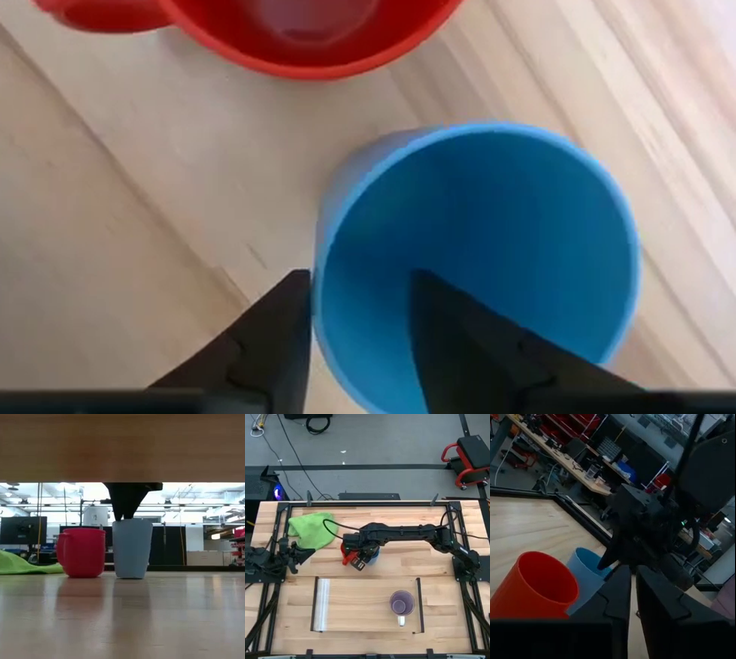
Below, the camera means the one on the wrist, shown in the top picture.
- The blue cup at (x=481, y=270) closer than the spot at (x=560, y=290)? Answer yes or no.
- No
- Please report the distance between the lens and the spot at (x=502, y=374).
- Around 0.067 meters
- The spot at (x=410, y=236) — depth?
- Around 0.211 meters
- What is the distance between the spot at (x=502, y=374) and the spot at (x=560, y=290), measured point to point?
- Around 0.076 meters
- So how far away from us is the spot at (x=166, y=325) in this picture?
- Around 0.216 meters
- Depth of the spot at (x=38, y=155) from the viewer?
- Around 0.194 meters
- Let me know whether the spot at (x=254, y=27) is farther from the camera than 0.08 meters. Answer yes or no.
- Yes
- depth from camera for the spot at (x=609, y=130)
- Around 0.222 meters
